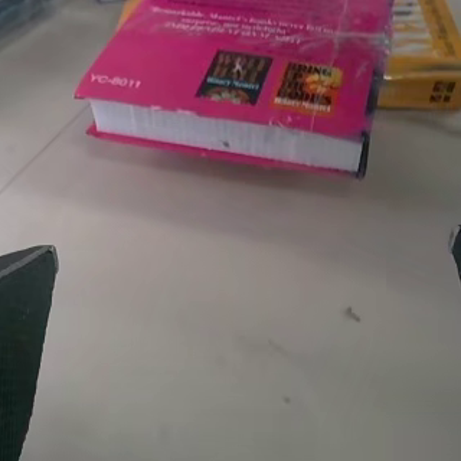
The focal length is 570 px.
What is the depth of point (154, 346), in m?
0.234
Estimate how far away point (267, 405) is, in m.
0.212
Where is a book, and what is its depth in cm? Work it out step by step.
Position in the image: (248, 58)
Edges: (132, 17), (383, 61)
Size in the image = √((383 − 132)² + (61 − 17)²) = 255 px
Physical size ≈ 13.9 cm
Depth = focal length × physical size / size in the image = 570 × 13.9 / 255 = 31.1 cm
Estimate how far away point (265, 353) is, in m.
0.229
